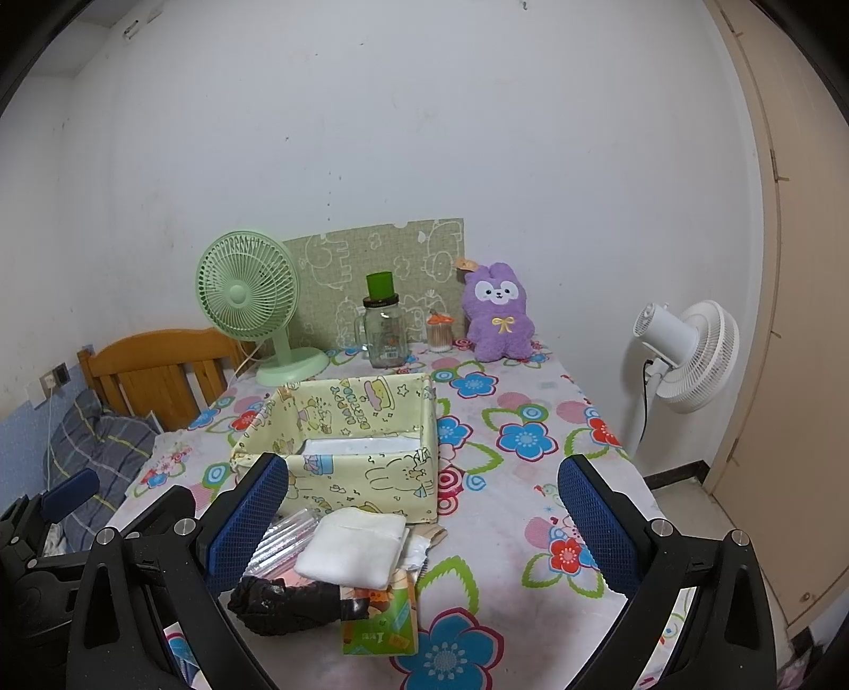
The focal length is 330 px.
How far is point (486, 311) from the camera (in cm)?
62.8
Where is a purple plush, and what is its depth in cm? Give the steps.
Position in the image: (493, 298)
Edges: (468, 318), (526, 308)
Size in the image = √((526 − 468)² + (318 − 308)²) = 59 px
Real size ≈ 12.0 cm
Depth = focal length × real size ÷ size in the image = 330 × 12.0 ÷ 59 = 67.1 cm
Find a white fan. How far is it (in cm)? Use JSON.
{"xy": [696, 346], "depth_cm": 54.8}
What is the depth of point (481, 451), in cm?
39.3
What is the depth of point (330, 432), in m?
0.421
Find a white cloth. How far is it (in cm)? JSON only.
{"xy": [355, 547], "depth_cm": 21.4}
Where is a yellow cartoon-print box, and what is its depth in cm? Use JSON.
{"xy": [311, 422], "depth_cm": 41.8}
